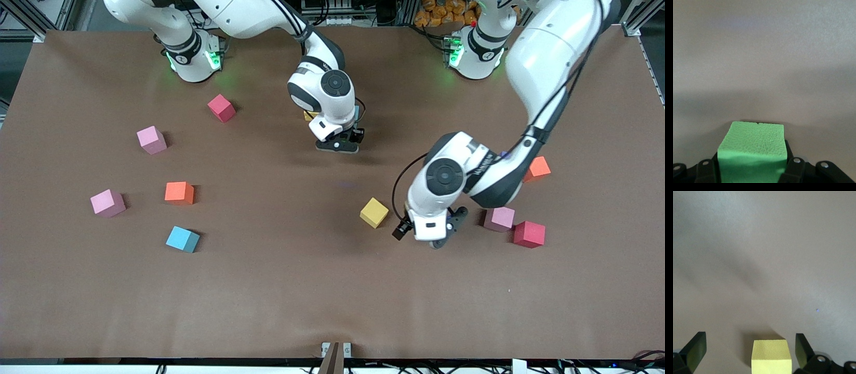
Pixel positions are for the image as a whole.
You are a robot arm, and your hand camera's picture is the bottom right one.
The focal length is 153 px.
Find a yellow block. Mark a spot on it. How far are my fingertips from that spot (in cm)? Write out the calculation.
Where the fingertips would meet: pixel (751, 340), depth: about 16.4 cm
Yellow block: pixel (771, 356), depth: about 22.8 cm
Ahead = object depth - fingertip depth = 22.8 - 16.4 = 6.4 cm
Right of the fingertips: about 2.7 cm
Down from the fingertips: about 4.9 cm
Distance = sqrt(ahead^2 + right^2 + down^2) = sqrt(6.4^2 + 2.7^2 + 4.9^2) = 8.5 cm
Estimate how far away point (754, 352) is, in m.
0.240
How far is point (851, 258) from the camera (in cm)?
25.3
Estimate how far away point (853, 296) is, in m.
0.262
